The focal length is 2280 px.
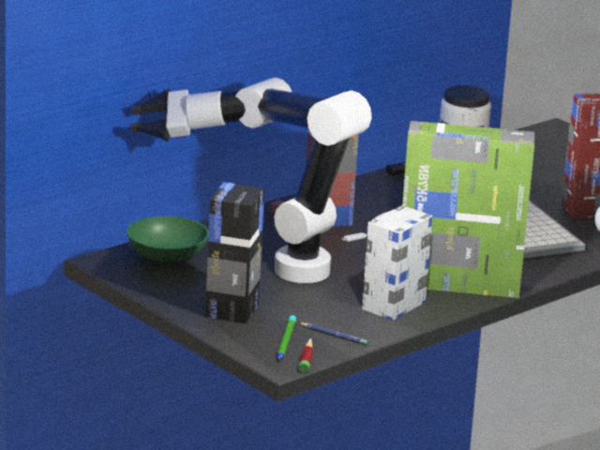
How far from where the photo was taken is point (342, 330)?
3532mm

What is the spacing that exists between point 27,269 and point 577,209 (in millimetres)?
960

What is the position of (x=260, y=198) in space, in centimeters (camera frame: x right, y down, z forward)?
(-6.1, -4.1, 350.1)

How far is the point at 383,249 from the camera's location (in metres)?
3.541

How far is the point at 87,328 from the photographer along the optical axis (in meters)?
4.015

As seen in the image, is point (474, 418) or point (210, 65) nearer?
point (210, 65)

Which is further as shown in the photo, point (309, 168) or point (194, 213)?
point (194, 213)

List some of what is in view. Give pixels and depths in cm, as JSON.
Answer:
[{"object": "marker", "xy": [306, 357], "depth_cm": 340.3}, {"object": "pen", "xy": [286, 337], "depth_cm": 347.4}]

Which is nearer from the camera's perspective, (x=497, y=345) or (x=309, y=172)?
(x=309, y=172)

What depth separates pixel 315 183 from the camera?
3611mm

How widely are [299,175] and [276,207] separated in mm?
318

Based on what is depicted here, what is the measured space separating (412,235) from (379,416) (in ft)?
3.787

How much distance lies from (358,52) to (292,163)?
24.0 cm

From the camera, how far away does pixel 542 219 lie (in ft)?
12.900

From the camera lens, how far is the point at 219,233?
3487 millimetres

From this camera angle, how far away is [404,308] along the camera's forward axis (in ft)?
11.786

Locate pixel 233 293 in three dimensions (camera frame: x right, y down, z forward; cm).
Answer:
(-10.2, 10.6, 352.0)

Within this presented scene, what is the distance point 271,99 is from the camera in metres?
3.746
